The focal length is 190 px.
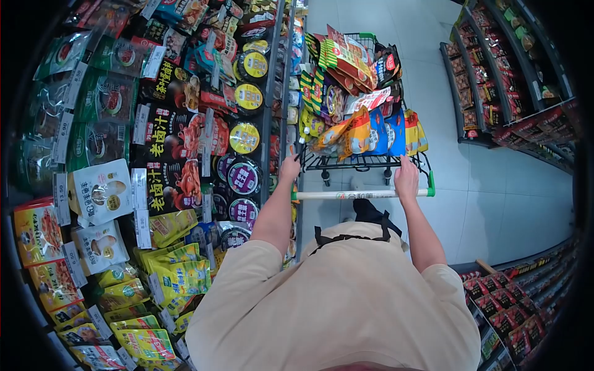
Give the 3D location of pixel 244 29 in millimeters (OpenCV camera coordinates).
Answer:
(-380, -1095, 957)

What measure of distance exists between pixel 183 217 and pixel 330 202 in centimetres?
119.0

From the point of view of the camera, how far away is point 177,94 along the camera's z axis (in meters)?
0.477

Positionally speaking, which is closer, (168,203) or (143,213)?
(143,213)

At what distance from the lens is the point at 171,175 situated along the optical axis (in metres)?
0.494

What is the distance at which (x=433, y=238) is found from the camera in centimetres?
35.8

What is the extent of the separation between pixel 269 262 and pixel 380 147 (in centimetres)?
54.7

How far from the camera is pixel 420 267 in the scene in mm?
333

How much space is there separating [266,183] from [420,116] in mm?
1426

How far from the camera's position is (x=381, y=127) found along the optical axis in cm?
62.2

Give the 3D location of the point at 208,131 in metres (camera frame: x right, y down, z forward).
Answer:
(-0.309, -0.187, 0.587)

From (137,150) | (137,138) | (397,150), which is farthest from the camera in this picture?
(397,150)

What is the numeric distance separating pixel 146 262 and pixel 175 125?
1.448 feet

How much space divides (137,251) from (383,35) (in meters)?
2.379

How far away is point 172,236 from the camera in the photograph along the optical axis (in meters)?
0.540

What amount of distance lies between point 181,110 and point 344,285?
649 mm

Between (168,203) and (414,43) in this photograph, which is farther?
(414,43)

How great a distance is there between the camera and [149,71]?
308mm

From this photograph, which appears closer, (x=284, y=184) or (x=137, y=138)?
(x=137, y=138)

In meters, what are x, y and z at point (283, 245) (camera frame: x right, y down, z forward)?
(-0.030, 0.125, 0.382)

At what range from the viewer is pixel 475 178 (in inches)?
48.44

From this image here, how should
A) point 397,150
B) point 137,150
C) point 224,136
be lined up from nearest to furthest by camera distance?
point 137,150 → point 397,150 → point 224,136

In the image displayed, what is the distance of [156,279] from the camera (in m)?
0.372
